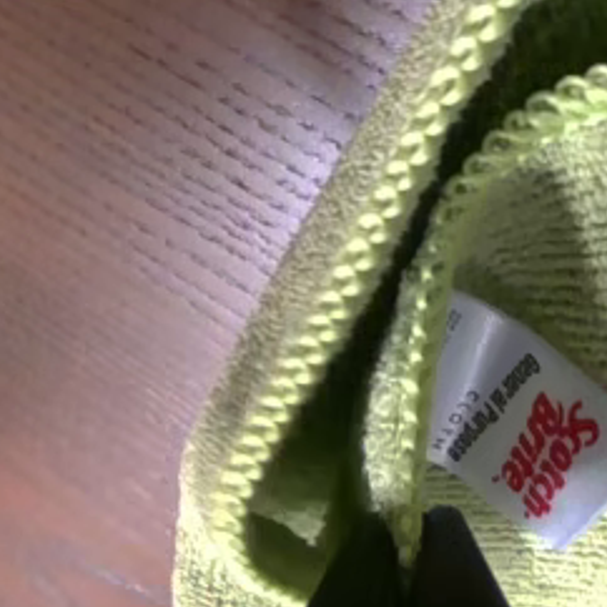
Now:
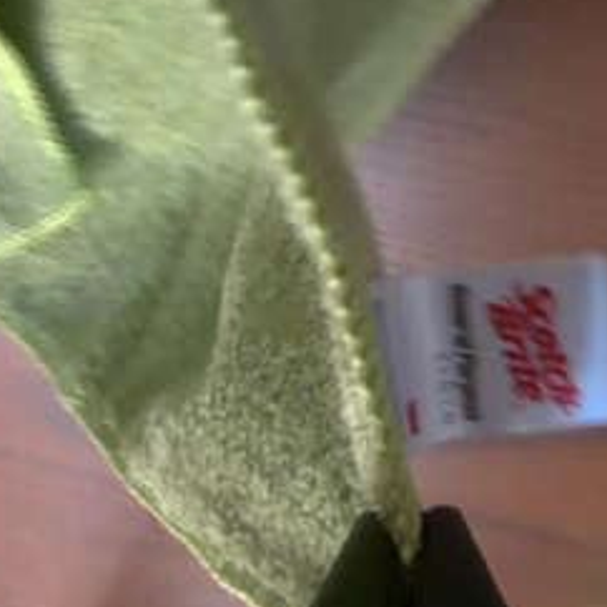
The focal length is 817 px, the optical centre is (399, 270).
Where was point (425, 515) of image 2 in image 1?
on the gripper
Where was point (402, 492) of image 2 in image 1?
on the gripper
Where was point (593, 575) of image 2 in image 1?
out of view
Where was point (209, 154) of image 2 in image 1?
out of view
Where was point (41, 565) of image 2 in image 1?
out of view
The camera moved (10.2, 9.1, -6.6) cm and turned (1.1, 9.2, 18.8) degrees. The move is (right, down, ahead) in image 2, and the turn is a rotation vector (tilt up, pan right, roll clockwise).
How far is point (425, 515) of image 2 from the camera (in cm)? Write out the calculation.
Match in image 1: it moves with the camera, so can't triangulate
Depth ≈ 8.9 cm
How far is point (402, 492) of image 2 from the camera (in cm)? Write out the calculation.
Match in image 1: it moves with the camera, so can't triangulate
Depth ≈ 8.8 cm
